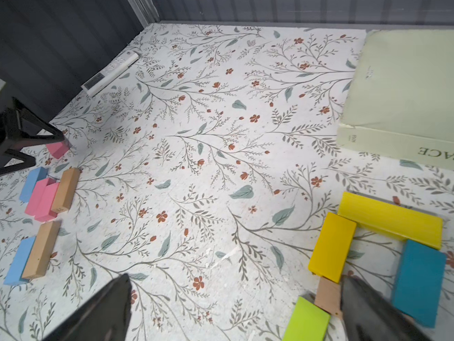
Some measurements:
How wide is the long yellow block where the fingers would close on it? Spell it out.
Thirty millimetres
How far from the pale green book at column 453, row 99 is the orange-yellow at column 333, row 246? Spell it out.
Two hundred two millimetres
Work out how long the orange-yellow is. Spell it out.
Sixty-one millimetres
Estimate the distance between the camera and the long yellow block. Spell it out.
Two hundred thirty-four millimetres
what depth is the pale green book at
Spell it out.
Two hundred fifty-three millimetres
